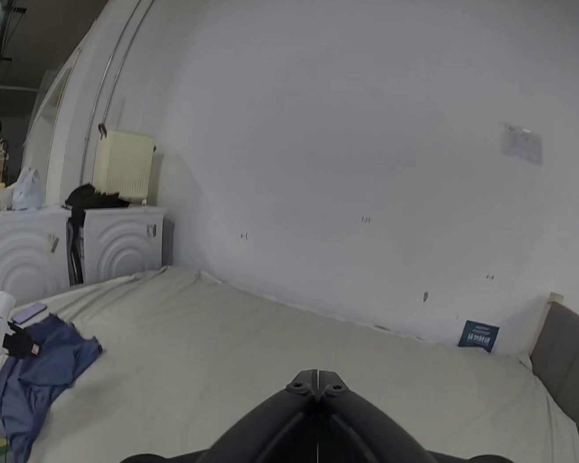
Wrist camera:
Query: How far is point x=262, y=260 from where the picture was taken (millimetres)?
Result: ~1349 millimetres
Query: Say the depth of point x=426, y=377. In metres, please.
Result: ~0.623 metres
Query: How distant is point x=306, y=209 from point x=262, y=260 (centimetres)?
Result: ~37.2 centimetres
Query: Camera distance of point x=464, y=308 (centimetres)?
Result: ~89.6 centimetres
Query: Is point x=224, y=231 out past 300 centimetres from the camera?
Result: no
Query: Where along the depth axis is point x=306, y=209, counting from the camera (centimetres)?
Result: ~122.9 centimetres
